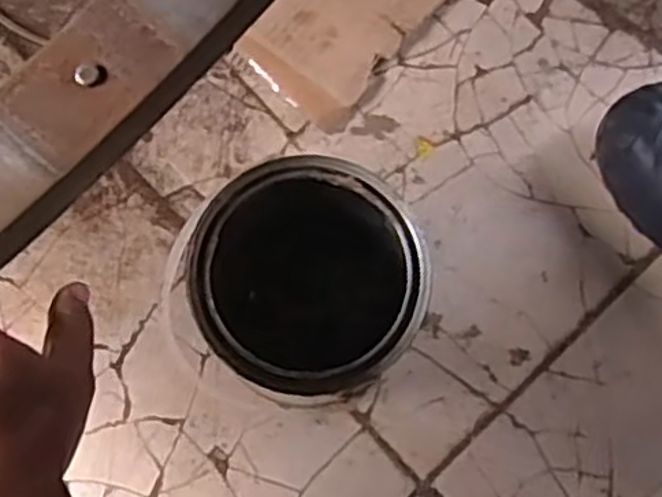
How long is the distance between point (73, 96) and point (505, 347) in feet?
1.290

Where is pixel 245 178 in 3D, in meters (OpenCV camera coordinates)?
(-0.056, -0.045, 0.546)

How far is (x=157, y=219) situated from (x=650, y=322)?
40.0 centimetres

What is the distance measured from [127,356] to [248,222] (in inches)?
5.74

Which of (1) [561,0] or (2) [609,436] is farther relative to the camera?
(1) [561,0]

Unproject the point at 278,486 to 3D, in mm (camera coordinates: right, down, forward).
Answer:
(-41, 181, 653)

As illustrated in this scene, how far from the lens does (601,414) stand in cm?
66.5

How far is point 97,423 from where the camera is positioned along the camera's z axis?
2.154 ft

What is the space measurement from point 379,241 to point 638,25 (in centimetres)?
31.2

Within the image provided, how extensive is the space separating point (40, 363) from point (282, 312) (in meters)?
0.292

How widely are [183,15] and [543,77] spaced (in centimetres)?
38.7

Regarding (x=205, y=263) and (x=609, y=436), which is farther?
(x=609, y=436)

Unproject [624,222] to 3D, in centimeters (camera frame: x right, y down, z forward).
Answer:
(23.5, -2.1, 70.0)

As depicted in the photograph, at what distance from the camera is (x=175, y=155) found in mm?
705

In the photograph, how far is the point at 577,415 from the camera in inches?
26.18

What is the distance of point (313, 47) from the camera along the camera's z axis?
72.3cm

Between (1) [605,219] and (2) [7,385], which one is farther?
(1) [605,219]

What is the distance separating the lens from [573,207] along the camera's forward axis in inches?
27.74

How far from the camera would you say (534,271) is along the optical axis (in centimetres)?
69.1

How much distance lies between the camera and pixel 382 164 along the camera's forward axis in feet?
2.339

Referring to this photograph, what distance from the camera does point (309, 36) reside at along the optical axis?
72.6cm

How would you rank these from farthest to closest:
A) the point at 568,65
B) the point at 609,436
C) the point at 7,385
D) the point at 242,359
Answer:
the point at 568,65 → the point at 609,436 → the point at 242,359 → the point at 7,385

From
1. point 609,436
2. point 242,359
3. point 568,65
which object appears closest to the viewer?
point 242,359
